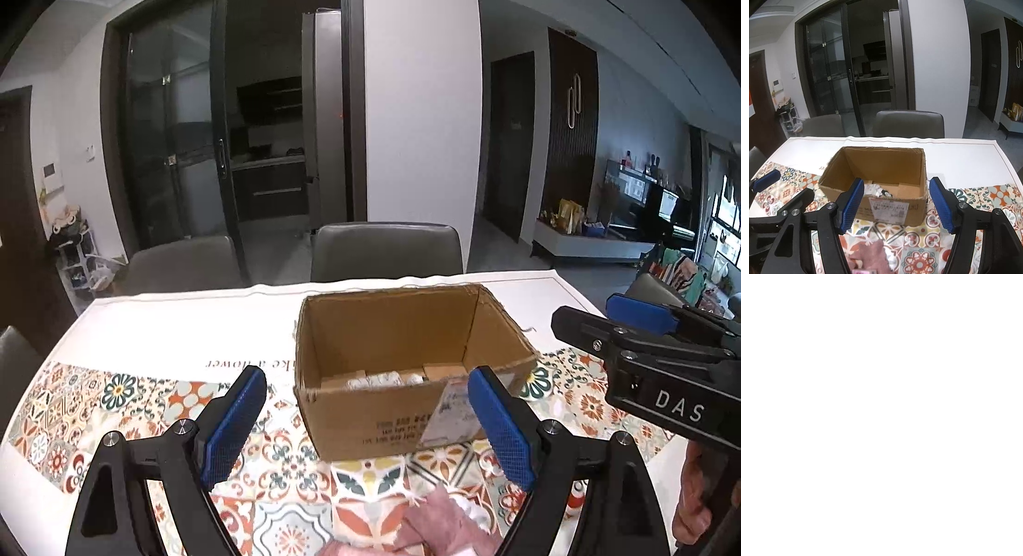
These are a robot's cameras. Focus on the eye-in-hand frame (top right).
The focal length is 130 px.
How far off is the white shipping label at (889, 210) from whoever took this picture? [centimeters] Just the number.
23.2
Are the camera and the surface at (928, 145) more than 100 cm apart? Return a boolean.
false
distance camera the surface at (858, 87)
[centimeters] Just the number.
333.0
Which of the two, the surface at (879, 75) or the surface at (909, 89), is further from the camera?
surface at (879, 75)
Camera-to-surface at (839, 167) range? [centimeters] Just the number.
34.1
